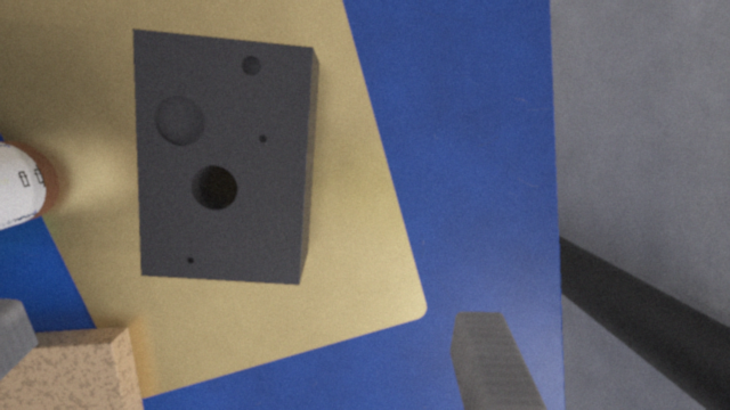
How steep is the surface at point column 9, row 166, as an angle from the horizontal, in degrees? 90 deg.
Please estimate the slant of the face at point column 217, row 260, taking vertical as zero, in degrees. 90 deg.
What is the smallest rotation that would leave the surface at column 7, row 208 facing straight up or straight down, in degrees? 90 deg.
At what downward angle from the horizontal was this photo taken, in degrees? 77 deg.
